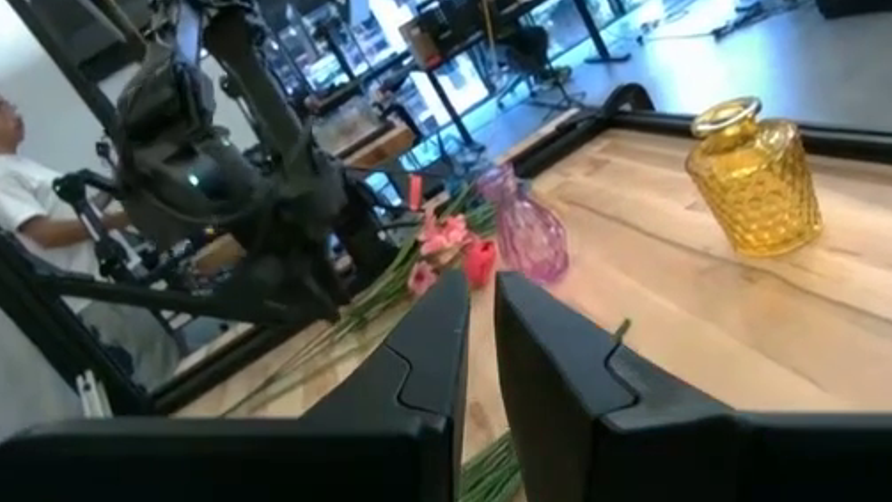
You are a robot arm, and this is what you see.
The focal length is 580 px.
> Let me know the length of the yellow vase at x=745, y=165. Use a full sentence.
Measured end to end, the yellow vase at x=745, y=165 is approximately 11 cm.
